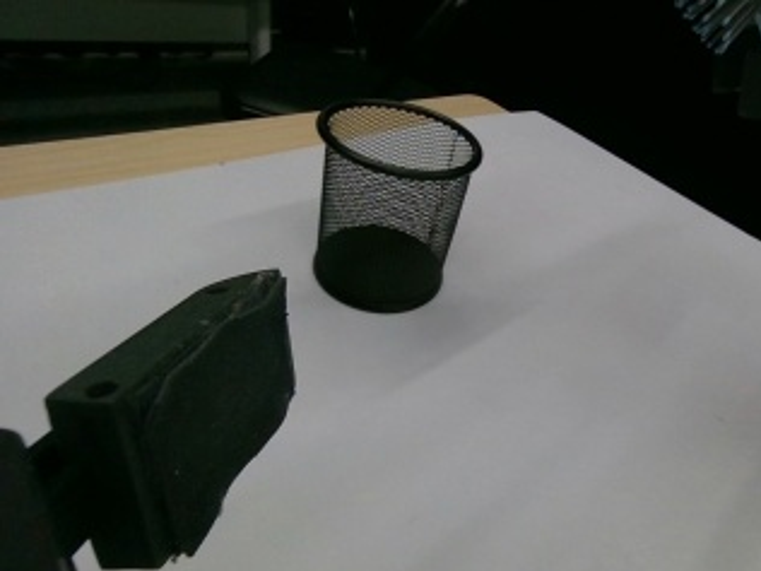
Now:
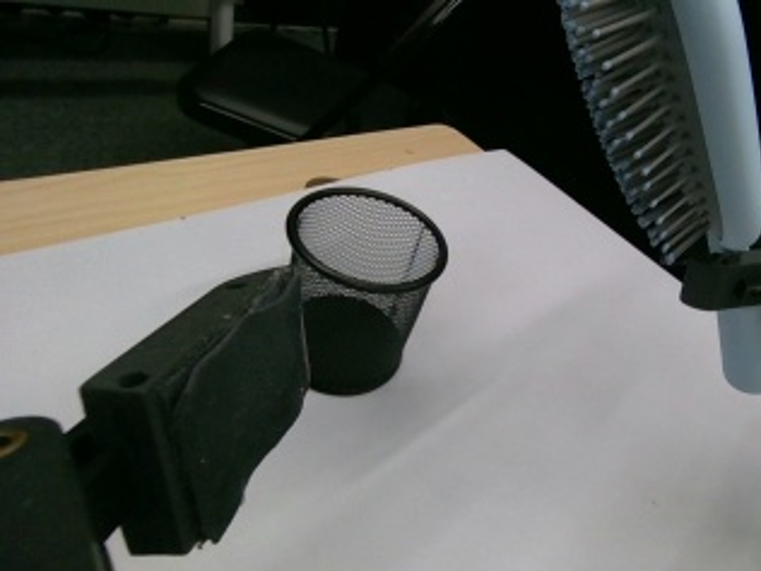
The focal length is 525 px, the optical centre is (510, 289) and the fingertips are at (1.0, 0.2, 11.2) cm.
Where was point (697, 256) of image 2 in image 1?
[751, 48]
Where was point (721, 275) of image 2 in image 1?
out of view
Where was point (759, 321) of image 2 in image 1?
out of view
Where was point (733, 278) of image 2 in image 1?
out of view
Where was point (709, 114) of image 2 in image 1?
out of view
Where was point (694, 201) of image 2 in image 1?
out of view
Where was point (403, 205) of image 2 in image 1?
[435, 116]
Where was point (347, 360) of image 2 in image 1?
[385, 280]
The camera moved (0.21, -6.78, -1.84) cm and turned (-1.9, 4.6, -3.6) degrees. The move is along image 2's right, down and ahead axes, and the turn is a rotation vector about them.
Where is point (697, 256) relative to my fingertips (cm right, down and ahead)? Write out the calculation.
Same point in image 1: (751, 48)
Lens distortion: small
Corrected for the turn = (751, 48) rotated by (1.9, -4.6, 3.6) degrees = (720, 49)
Parallax in y = 49 − 256 = -207 px
Pixels from centre = 49 − 289 = -240 px
Depth = (focal length × move down − pixels from centre × move ahead) / parallax = (525 × (-6.78) − (-240) × (-1.84)) / (-207) = (-3559.5 − 441.6) / (-207) = -4001.1 / (-207) = 19.3 cm
Right of the camera = (x − centre x) × depth / focal length = (697 − 510) × 19.3 / 525 = 6.9 cm
Down from the camera = (y − centre y) × depth / focal length = (256 − 289) × 19.3 / 525 = -1.2 cm
Offset = (right, down, depth) − fingertips = (6.9, -1.2, 19.3) − (1.0, 0.2, 11.2) = (5.9, -1.4, 8.1) cm
Between the fingers? no
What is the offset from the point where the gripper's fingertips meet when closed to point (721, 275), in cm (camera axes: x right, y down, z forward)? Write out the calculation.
Same point in image 1: out of view, so can't triangulate
Depth ≈ 18.9 cm
Right of the camera = (x − centre x) × depth / focal length = (721 − 510) × 18.9 / 525 = 7.6 cm
Down from the camera = (y − centre y) × depth / focal length = (275 − 289) × 18.9 / 525 = -0.5 cm
Offset = (right, down, depth) − fingertips = (7.6, -0.5, 18.9) − (1.0, 0.2, 11.2) = (6.6, -0.7, 7.7) cm
Between the fingers? no
